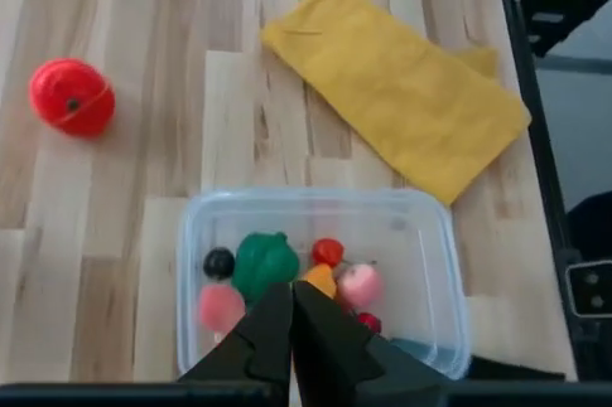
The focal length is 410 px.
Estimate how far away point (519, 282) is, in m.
0.353
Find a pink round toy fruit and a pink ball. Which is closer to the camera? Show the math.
Pink round toy fruit: at (222, 306), depth ≈ 26.4 cm
Pink ball: at (360, 282), depth ≈ 30.4 cm
Depths: 26.4 < 30.4
Answer: pink round toy fruit
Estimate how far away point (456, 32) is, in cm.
42.0
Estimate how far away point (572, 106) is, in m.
1.635
